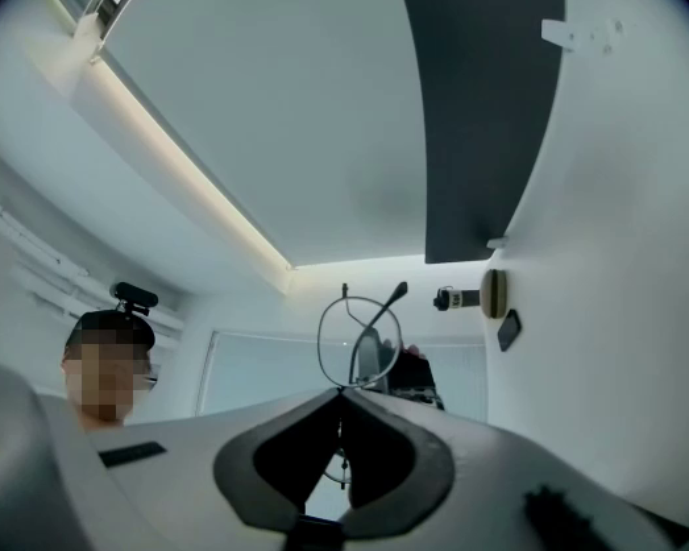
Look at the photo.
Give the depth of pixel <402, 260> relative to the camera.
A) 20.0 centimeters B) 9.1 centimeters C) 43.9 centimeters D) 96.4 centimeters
D
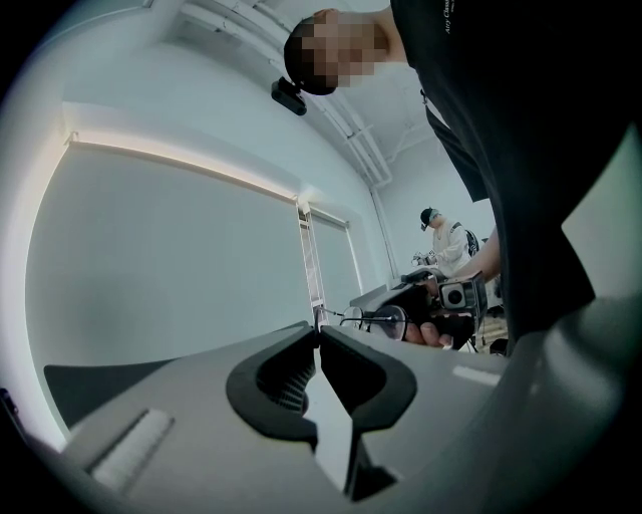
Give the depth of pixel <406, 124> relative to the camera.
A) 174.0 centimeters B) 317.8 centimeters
A
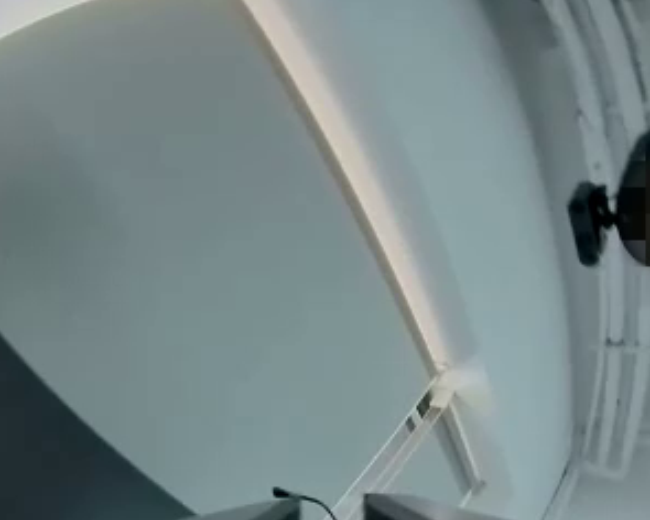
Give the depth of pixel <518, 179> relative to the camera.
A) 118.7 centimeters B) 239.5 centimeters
A
